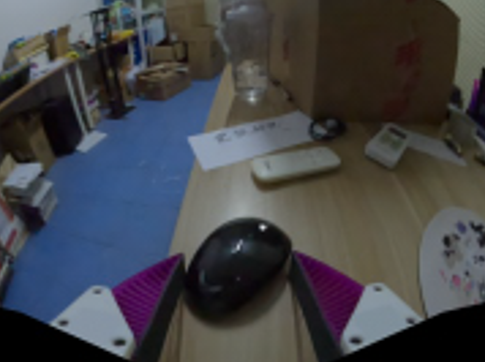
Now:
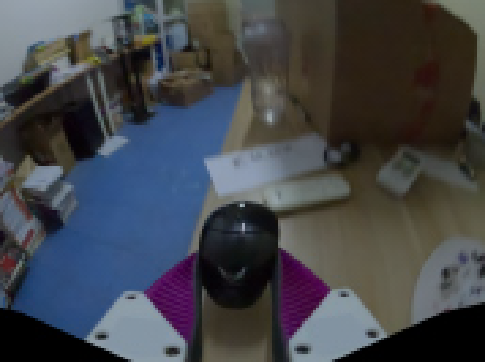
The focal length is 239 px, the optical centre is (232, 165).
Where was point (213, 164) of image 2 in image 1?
[197, 141]
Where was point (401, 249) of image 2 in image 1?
[398, 216]
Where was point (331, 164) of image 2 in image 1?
[317, 138]
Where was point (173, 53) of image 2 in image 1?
[150, 47]
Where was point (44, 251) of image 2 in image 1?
[28, 251]
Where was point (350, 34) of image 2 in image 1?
[333, 11]
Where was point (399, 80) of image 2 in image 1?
[382, 57]
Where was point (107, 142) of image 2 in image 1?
[86, 138]
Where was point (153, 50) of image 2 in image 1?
[131, 44]
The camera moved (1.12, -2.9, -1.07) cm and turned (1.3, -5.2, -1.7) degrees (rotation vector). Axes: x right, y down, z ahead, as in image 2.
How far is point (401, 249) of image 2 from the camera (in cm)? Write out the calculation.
Same point in image 1: (398, 216)
Lens distortion: too large to triangulate
Depth by eye: about 22.0 cm
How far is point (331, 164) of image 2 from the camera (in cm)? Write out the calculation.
Same point in image 1: (317, 138)
Lens distortion: too large to triangulate
Depth by eye: about 35.9 cm
